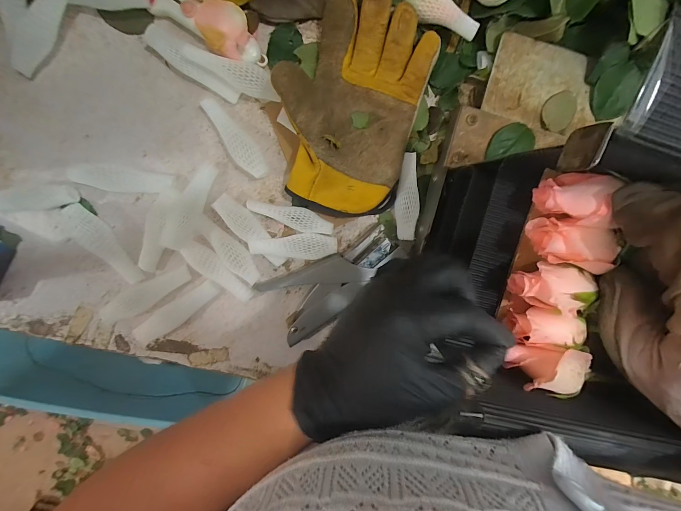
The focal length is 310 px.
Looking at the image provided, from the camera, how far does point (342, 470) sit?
129mm

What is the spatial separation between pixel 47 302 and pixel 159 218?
14.6 cm

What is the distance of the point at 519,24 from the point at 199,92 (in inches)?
12.07

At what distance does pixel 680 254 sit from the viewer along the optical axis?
145 millimetres

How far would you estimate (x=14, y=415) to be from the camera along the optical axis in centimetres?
125.1

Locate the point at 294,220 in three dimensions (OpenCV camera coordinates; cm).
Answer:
(-4.5, -3.4, 30.0)

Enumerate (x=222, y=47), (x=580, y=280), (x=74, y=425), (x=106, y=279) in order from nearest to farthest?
(x=580, y=280) < (x=222, y=47) < (x=106, y=279) < (x=74, y=425)

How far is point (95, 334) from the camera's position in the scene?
0.314 m

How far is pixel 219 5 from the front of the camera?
26.1 cm

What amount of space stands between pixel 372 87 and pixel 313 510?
0.316 meters

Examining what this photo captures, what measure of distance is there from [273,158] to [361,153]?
0.088 metres

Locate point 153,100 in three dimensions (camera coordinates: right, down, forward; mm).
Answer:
(-178, -148, 292)

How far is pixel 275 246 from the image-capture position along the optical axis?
301mm

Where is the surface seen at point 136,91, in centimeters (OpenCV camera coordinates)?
(-19.3, -15.5, 29.0)

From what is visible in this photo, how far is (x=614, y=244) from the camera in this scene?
0.182 metres

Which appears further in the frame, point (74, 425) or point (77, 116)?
point (74, 425)

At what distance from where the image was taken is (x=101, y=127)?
288 mm

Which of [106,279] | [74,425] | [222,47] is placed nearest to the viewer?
[222,47]

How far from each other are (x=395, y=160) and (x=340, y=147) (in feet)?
0.178

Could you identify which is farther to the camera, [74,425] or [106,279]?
[74,425]

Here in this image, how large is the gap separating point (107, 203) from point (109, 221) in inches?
0.75

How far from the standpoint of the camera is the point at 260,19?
0.285 metres
